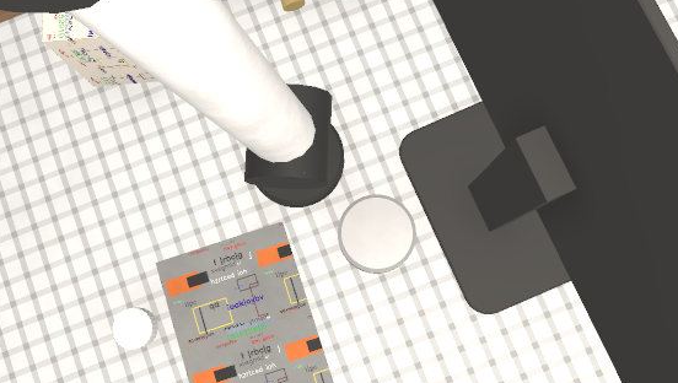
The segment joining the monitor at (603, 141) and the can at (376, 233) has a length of 369 millimeters.
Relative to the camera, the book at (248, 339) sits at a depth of 899 millimeters.
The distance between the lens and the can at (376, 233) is 891 millimeters.
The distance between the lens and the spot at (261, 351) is 897 millimeters.
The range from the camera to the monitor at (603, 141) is 557 millimeters.
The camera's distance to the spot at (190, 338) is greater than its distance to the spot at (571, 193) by 230 millimeters.
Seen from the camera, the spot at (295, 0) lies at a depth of 937 millimeters.
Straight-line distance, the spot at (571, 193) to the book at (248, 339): 400 millimeters.
